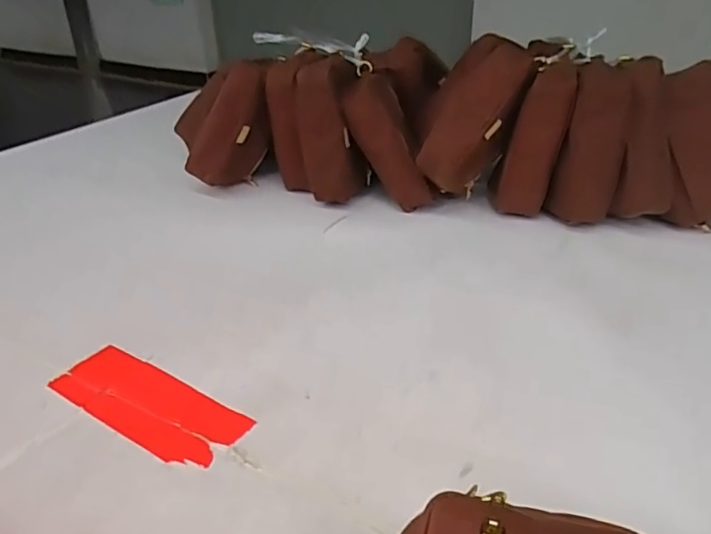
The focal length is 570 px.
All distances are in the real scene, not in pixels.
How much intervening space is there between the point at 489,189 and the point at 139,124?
91.9 cm

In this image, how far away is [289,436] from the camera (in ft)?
1.51

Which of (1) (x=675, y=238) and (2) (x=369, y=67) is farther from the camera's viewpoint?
(2) (x=369, y=67)

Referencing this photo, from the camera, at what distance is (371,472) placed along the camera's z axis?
0.43 meters

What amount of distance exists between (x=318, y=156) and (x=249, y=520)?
537 mm

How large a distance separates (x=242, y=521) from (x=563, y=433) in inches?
9.84

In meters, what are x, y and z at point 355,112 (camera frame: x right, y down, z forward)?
(0.001, -0.208, 0.773)

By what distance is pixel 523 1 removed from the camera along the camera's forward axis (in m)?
2.30

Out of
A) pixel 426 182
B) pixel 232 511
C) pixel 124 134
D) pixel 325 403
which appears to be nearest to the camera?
pixel 232 511

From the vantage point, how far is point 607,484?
409mm

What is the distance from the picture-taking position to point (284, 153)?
0.87m

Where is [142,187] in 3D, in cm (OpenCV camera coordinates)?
(-52.0, -19.5, 139.9)

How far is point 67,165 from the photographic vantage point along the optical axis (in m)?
1.28

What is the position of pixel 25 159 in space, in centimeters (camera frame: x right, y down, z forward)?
(-69.2, -22.6, 120.6)

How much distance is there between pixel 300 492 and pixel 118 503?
128 mm

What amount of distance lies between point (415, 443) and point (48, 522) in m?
0.26

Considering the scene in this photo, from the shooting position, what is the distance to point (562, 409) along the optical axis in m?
0.47

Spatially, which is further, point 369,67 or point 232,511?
point 369,67

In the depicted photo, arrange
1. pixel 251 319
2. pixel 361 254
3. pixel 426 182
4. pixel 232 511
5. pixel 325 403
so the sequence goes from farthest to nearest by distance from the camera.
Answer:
1. pixel 426 182
2. pixel 361 254
3. pixel 251 319
4. pixel 325 403
5. pixel 232 511

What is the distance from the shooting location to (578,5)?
83.14 inches

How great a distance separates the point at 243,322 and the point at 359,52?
49.3 centimetres

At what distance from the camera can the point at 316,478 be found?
1.404 feet
